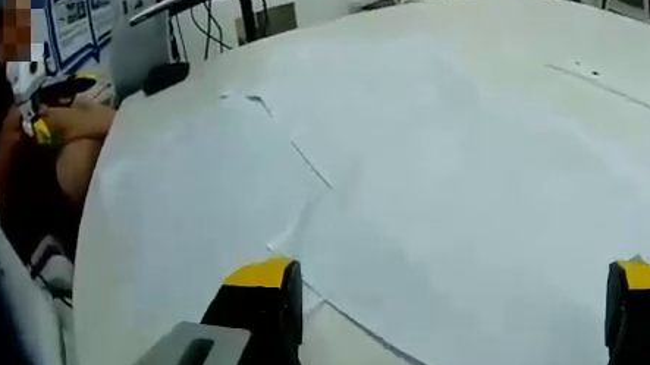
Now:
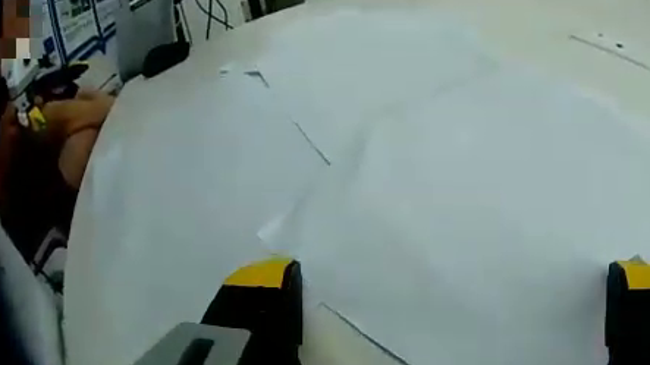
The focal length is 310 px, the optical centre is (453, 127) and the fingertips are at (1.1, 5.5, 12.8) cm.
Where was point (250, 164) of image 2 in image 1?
[255, 185]
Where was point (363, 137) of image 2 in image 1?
[358, 162]
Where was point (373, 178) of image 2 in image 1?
[367, 199]
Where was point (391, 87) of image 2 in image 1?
[383, 116]
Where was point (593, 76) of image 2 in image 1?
[569, 106]
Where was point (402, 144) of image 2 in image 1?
[393, 169]
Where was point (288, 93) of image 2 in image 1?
[287, 117]
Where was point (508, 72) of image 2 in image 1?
[493, 101]
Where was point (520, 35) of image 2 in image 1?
[503, 66]
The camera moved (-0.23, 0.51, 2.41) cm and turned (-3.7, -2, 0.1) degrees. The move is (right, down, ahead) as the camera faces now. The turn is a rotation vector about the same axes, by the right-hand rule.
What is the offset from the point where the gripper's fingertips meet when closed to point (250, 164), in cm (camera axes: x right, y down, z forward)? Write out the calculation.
In image 1: (255, 185)
Lens distortion: large, but it has little effect on this depth
Without the rotation = (255, 185) rotated by (3.7, 2, -0.1) degrees = (272, 164)
Shift in x = 272 - 250 = 22 px
Pixels from centre = 272 - 453 = -181 px
Depth = (focal length * move right - pixels from centre * move ahead) / shift = (310 * (-0.23) - (-181) * 2.41) / 22 = (-71.3 - (-436.21)) / 22 = 364.91 / 22 = 16.6 cm
Right of the camera: about -13.0 cm
Down from the camera: about 2.4 cm
From the fingertips = (right, down, depth) - fingertips = (-13.0, 2.4, 16.6) - (1.1, 5.5, 12.8) = (-14.1, -3.1, 3.8) cm
Between the fingers? no
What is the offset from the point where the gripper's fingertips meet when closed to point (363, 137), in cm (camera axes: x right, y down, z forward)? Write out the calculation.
In image 1: (358, 162)
Lens distortion: small
Without the rotation = (358, 162) rotated by (3.7, 2, -0.1) degrees = (370, 142)
Shift in x = 370 - 363 = 7 px, too small to triangulate
Depth: about 18.9 cm
Right of the camera: about -5.7 cm
Down from the camera: about 0.6 cm
From the fingertips = (right, down, depth) - fingertips = (-5.7, 0.6, 18.9) - (1.1, 5.5, 12.8) = (-6.8, -4.9, 6.1) cm
Between the fingers? no
